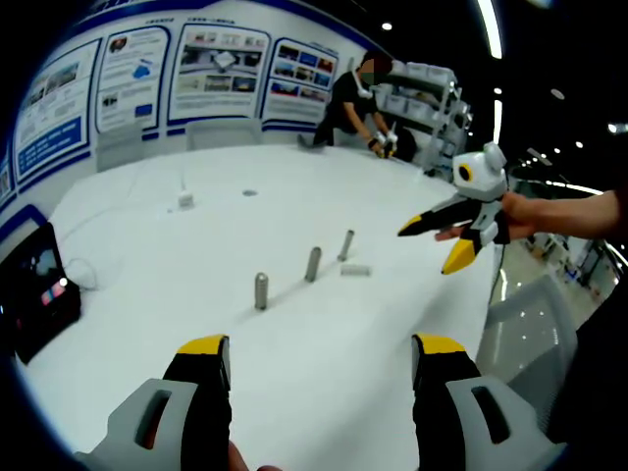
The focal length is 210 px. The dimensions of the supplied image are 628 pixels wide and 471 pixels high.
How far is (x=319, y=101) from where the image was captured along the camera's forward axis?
222.9cm

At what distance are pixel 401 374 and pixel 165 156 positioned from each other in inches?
42.26

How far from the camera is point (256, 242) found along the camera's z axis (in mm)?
348

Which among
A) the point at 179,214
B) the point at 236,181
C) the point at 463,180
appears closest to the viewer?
the point at 463,180

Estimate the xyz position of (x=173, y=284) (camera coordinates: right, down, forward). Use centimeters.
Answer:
(-20.1, 6.1, 23.5)

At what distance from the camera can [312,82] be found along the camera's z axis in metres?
1.99

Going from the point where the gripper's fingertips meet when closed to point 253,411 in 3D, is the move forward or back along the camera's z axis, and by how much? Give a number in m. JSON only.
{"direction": "forward", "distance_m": 0.025}

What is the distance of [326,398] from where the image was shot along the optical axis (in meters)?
0.17

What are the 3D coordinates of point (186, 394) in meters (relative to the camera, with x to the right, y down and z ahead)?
(-0.048, 0.057, 0.049)

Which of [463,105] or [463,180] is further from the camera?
[463,105]

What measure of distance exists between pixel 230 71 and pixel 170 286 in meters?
2.12

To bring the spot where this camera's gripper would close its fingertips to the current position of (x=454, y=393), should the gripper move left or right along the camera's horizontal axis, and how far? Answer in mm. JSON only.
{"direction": "right", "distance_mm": 46}

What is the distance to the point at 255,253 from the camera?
327 millimetres

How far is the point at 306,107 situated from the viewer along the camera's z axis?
7.161 ft

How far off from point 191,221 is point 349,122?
141.2 cm

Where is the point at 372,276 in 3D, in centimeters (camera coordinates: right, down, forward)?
(9.2, 6.0, 33.6)

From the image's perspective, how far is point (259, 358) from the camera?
0.19 meters

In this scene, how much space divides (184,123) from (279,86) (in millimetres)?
1071

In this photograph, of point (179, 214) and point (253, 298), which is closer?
point (253, 298)

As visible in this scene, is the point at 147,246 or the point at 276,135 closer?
the point at 147,246

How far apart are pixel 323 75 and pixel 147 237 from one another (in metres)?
2.69

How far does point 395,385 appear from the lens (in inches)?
7.27

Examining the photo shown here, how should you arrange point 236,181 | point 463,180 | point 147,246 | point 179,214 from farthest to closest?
point 236,181
point 179,214
point 147,246
point 463,180

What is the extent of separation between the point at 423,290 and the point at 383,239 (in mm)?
152

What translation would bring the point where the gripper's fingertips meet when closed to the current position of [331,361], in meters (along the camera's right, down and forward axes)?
(0.012, 0.077, 0.088)

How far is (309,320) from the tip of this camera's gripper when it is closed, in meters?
0.14

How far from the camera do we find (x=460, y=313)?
0.957ft
